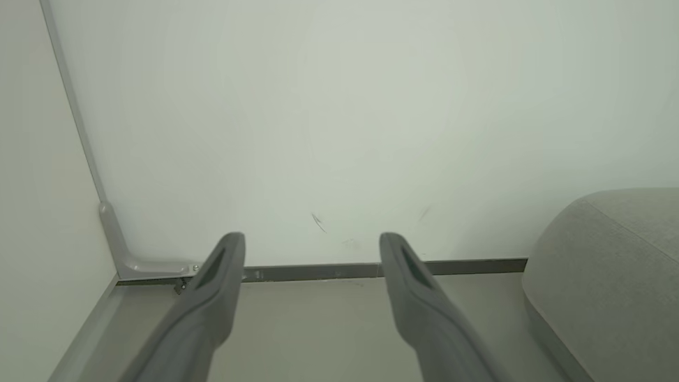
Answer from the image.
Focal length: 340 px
The segment joining the white wall near (361, 92) and the seat near (640, 287) has a length of 57.2cm.
The white wall near (361, 92) is at a depth of 73.4cm.
Relative to the camera, the seat near (640, 287) sits at a depth of 48.3cm.
The spot at pixel (137, 267) lies at roughly 79.6cm from the camera.
